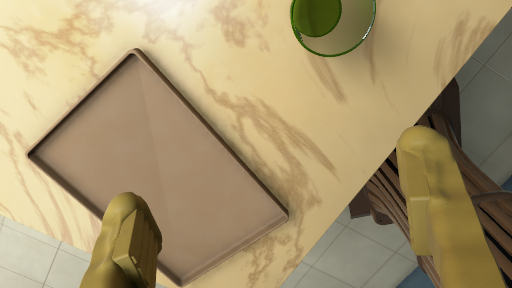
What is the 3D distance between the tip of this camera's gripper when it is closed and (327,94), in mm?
288

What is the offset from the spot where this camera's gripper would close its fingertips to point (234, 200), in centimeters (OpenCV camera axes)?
(-3.6, 6.1, 32.6)

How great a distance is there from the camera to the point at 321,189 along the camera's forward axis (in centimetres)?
45.2

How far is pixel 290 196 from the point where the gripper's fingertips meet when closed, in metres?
0.332

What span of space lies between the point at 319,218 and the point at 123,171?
11.24 inches

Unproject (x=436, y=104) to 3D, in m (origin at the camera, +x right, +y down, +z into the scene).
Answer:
(0.628, -0.138, 1.129)

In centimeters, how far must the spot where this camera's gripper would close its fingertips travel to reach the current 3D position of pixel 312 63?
28.2

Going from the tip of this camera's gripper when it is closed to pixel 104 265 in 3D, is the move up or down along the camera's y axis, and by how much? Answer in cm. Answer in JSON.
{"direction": "down", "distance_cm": 1.9}

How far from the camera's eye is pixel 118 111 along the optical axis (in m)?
0.415

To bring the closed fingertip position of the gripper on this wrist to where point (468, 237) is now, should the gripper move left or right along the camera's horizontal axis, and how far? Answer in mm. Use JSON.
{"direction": "right", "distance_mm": 44}

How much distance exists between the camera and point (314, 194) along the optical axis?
456 millimetres

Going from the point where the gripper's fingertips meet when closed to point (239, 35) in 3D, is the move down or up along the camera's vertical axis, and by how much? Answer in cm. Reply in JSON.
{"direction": "up", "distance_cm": 14.5}

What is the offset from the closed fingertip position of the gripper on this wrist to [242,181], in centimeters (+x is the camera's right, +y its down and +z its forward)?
(-2.4, 3.3, 31.3)

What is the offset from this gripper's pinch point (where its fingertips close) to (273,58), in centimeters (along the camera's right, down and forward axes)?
(1.5, -12.0, 25.0)

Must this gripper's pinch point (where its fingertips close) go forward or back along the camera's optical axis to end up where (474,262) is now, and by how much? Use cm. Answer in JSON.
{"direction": "back", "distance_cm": 6.7}

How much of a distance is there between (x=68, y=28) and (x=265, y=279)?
448mm

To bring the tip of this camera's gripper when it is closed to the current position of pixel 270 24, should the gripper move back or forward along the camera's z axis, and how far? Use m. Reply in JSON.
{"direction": "forward", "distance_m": 0.235}

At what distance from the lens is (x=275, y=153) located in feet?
1.422

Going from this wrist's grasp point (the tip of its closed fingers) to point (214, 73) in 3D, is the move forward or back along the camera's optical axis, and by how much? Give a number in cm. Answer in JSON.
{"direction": "forward", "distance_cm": 26.0}

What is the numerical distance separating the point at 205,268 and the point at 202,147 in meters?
0.202
